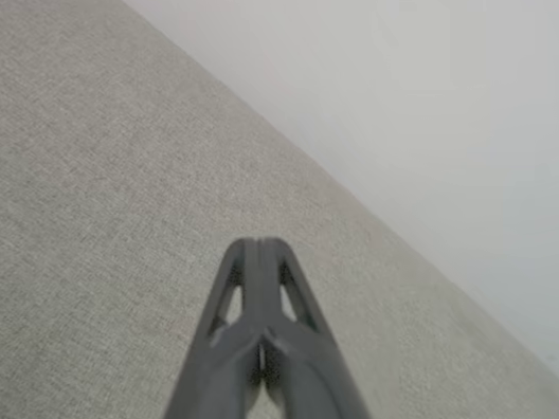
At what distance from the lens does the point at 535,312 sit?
777mm

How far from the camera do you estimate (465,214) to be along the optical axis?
2.312 ft

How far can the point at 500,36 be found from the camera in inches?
22.62

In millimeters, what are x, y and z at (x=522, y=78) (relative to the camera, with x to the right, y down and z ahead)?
(275, -150, 598)

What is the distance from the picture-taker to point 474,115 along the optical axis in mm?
629

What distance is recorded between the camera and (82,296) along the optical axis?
8.63 inches

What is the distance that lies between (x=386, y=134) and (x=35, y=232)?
19.88 inches

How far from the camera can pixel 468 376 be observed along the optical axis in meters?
0.390

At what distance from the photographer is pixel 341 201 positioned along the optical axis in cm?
45.4

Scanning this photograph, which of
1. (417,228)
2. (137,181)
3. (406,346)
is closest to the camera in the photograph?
(137,181)

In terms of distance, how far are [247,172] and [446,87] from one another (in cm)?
34.8

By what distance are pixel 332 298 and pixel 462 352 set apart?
140 mm

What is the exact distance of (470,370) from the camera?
1.304 feet

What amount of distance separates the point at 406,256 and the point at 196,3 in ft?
1.223

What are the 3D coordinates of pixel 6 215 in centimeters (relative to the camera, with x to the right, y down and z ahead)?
(-11.7, 0.2, 21.9)

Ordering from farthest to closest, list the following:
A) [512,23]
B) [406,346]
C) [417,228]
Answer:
[417,228]
[512,23]
[406,346]

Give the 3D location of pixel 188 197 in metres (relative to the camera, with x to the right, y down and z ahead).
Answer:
(-0.055, -0.008, 0.306)

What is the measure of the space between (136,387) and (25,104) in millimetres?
161

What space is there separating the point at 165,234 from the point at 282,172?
0.156 metres

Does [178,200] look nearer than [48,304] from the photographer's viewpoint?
No

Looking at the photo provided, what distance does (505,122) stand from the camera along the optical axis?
62.9 centimetres

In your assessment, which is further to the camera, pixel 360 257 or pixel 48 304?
pixel 360 257

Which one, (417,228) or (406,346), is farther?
(417,228)
